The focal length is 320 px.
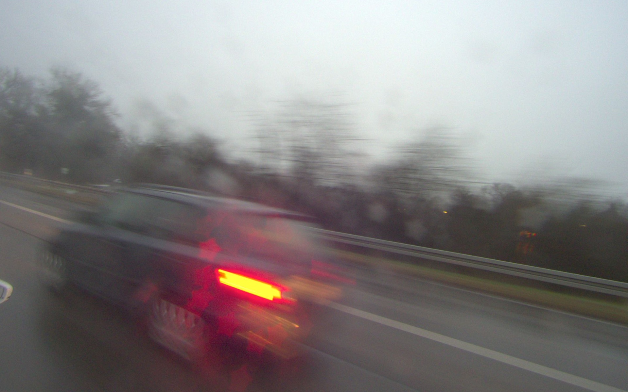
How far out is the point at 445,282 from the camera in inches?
330

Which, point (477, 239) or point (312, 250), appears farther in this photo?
point (477, 239)

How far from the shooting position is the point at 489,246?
1553 centimetres

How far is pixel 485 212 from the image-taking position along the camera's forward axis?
53.7 ft

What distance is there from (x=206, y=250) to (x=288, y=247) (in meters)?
0.68

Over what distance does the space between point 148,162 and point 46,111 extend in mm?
32056

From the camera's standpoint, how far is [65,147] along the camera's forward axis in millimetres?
51125

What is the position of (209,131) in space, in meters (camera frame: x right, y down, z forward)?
(-8.17, -5.48, 24.98)

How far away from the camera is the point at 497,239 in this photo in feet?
52.5

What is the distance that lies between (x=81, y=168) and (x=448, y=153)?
71748mm

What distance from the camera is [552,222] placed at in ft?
59.3

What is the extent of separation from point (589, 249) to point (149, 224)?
18.2 meters

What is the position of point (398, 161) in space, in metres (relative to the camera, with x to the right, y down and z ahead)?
(4.86, -2.45, 18.96)

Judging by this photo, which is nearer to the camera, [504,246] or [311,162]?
[504,246]

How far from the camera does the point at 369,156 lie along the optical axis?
65.8 ft

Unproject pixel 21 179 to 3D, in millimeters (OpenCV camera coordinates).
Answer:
(-22421, -1887, 24643)

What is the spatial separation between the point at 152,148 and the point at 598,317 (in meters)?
30.2

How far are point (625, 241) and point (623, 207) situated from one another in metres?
4.61

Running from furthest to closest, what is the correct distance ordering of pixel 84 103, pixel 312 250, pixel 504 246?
pixel 84 103
pixel 504 246
pixel 312 250

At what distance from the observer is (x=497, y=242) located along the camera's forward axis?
607 inches

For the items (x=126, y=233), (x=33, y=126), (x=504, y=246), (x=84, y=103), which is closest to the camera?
(x=126, y=233)

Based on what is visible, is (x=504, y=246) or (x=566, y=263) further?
(x=504, y=246)

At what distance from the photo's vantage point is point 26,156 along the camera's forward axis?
975 inches
